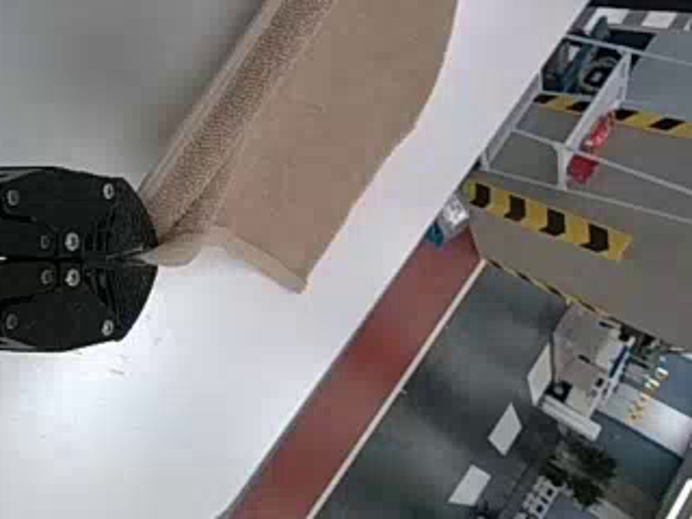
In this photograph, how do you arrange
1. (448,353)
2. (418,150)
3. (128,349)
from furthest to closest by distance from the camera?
(448,353) → (418,150) → (128,349)

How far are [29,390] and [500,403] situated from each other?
620.9cm

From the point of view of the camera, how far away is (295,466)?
2.48 meters

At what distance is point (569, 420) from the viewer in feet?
27.87

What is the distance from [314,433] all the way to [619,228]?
5.771 feet

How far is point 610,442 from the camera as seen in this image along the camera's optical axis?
12.98 metres

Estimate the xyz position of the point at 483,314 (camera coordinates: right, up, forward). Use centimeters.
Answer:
(107.4, -43.5, 379.8)

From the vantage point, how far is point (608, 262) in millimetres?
2205

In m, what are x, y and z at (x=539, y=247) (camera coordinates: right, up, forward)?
(0.991, 0.062, 2.496)

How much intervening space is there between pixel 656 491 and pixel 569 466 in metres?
1.96

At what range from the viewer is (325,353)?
569mm

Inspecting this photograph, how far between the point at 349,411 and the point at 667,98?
2.23 metres

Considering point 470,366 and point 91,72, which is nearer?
point 91,72

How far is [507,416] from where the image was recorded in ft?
21.79

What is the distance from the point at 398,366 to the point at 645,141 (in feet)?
5.78

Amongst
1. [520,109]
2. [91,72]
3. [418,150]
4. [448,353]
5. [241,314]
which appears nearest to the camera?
[91,72]

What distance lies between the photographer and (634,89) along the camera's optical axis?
7.651ft

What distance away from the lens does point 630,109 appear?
2.35 m

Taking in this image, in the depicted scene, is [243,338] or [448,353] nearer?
[243,338]

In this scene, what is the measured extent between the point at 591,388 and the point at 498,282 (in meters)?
5.67

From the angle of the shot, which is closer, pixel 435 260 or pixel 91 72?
pixel 91 72

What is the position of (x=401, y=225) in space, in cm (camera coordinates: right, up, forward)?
(6.5, 4.1, 57.6)

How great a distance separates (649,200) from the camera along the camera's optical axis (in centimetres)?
212.1
